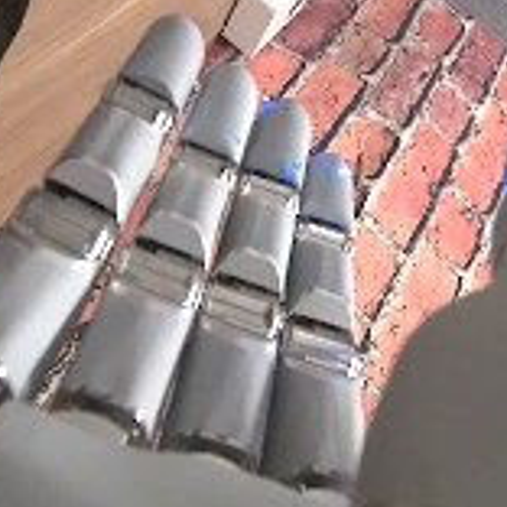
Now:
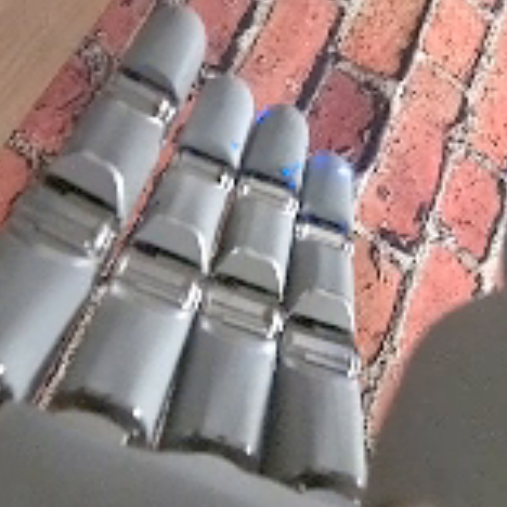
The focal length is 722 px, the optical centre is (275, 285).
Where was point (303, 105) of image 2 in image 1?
hidden
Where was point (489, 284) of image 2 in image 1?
out of view
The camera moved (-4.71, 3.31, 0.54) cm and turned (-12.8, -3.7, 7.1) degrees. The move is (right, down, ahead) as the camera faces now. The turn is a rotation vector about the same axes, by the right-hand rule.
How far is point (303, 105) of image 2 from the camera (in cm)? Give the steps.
In image 1: hidden, so can't triangulate
Estimated depth ≈ 60.7 cm
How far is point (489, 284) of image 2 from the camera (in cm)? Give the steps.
In image 1: out of view, so can't triangulate
Estimated depth ≈ 61.2 cm
